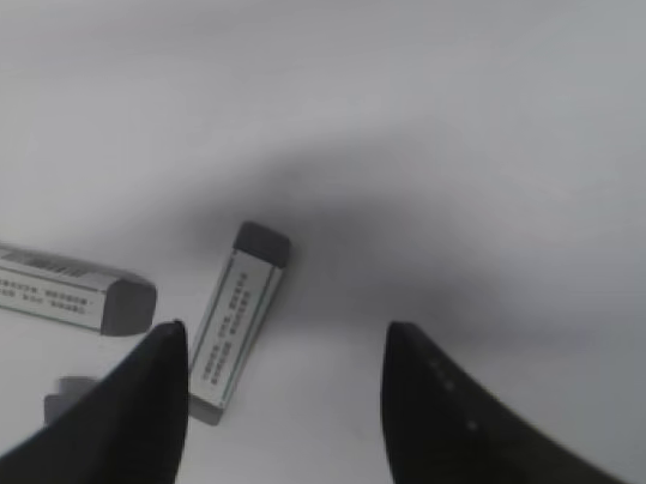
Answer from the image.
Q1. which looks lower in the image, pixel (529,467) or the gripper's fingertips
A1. pixel (529,467)

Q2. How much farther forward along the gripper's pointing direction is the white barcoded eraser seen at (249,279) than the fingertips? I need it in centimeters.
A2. 4.7

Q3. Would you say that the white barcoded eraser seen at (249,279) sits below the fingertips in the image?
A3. no

